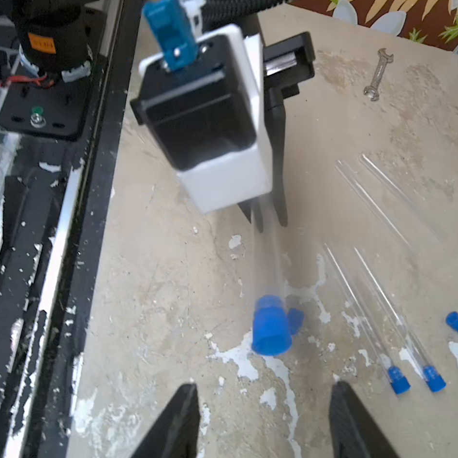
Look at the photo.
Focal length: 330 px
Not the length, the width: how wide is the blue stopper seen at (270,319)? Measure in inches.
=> 0.6 inches.
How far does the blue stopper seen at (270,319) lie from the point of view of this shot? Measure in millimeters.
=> 137 millimeters.
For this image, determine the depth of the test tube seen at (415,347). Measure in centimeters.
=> 34.8 centimeters.
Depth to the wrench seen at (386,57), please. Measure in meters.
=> 0.602 meters.
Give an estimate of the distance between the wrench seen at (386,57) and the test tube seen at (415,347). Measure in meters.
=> 0.483 meters.
